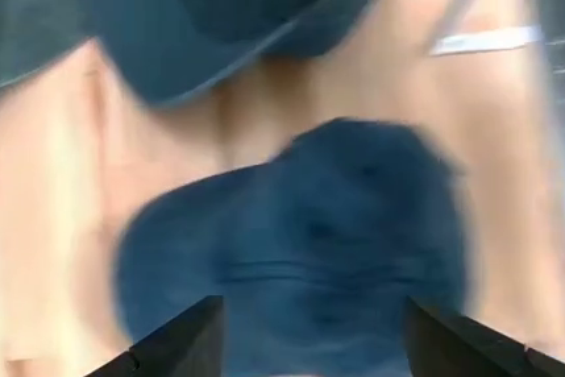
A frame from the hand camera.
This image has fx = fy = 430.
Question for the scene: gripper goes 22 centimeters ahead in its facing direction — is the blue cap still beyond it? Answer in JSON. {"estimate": false}
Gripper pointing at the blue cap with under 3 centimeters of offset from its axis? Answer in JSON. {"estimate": false}
